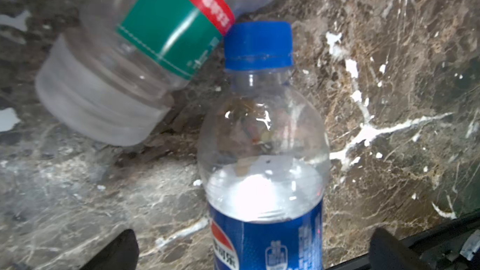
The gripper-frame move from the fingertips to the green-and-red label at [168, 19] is 0.024 m to the left, 0.078 m up and 0.010 m forward.
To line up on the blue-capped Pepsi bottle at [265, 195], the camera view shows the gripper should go up.
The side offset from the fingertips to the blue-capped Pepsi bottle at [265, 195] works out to 0.005 m to the right.
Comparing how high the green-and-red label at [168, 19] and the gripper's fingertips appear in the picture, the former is higher.
